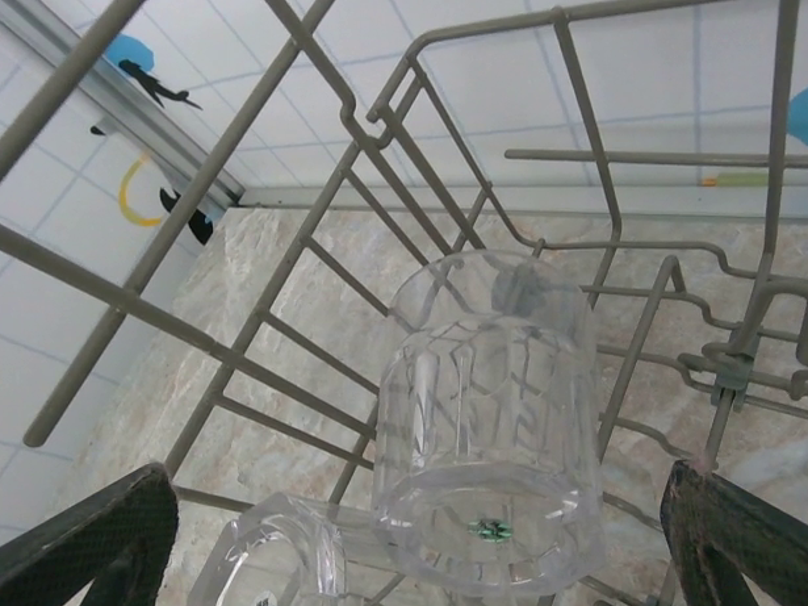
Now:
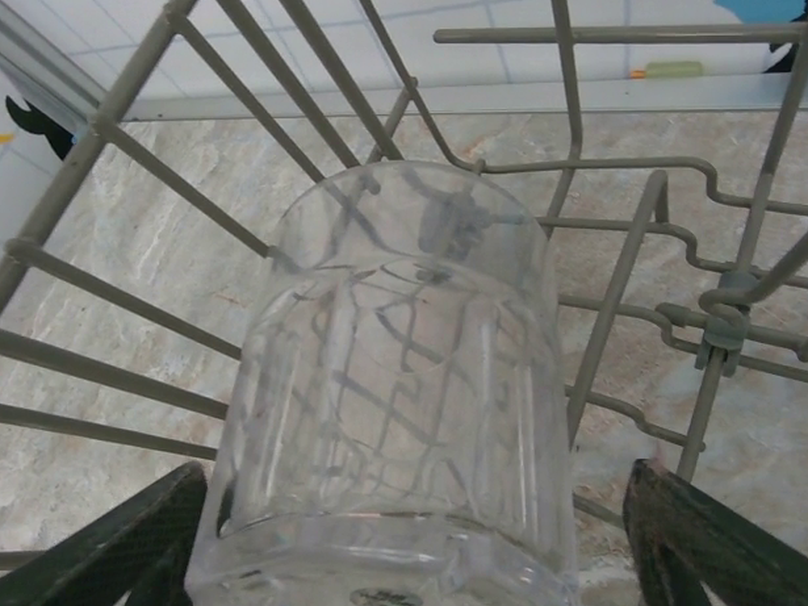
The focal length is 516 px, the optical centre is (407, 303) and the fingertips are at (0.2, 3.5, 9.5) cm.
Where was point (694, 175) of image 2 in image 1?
[708, 256]
